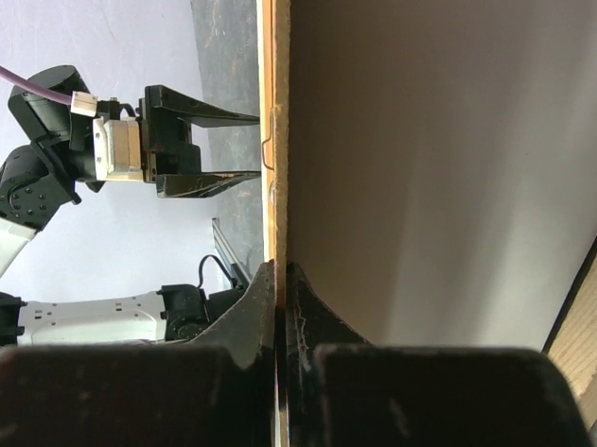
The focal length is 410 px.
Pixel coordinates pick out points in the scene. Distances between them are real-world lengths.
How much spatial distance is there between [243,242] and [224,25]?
0.326 meters

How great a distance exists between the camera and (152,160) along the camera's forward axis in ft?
1.269

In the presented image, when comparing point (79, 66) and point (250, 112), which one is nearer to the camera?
point (250, 112)

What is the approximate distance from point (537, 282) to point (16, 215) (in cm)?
47.3

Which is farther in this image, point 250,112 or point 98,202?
point 98,202

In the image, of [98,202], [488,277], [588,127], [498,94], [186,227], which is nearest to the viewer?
[588,127]

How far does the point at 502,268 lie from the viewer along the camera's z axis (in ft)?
0.603

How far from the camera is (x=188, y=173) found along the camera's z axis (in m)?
0.441

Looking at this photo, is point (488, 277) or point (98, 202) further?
point (98, 202)

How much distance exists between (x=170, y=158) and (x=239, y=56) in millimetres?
172

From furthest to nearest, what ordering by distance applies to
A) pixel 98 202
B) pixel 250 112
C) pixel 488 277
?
pixel 98 202, pixel 250 112, pixel 488 277

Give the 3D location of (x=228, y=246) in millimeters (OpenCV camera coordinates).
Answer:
(-140, 45, 811)

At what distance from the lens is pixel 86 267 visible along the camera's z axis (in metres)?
0.885

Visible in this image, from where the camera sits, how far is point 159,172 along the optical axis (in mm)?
407

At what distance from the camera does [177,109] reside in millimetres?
392

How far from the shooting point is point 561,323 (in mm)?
156

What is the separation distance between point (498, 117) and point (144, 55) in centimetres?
78.8

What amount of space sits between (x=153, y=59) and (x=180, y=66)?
0.053m

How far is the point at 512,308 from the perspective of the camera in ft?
0.601

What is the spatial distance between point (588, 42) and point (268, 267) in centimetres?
12.4

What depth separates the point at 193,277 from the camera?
99.8cm

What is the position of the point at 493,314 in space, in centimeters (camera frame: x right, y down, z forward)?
(9.2, 4.3, 19.5)

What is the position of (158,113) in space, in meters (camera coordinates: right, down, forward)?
(-0.134, -0.105, 0.387)
